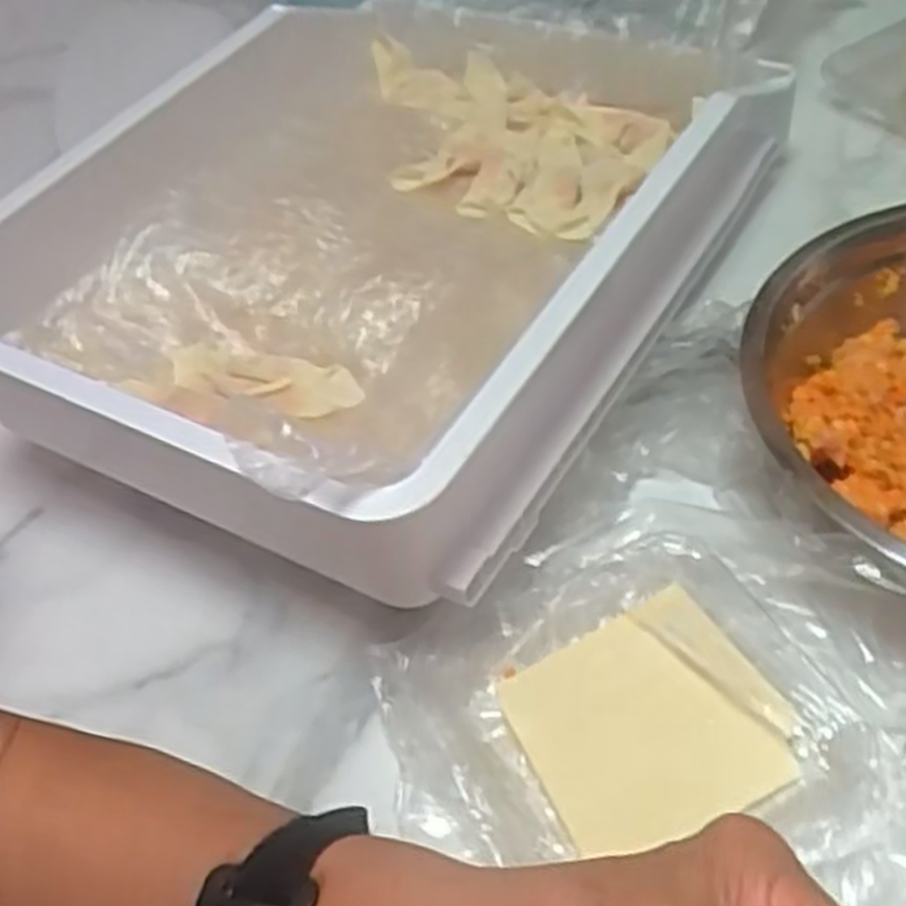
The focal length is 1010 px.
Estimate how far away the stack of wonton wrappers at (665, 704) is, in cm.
38.6
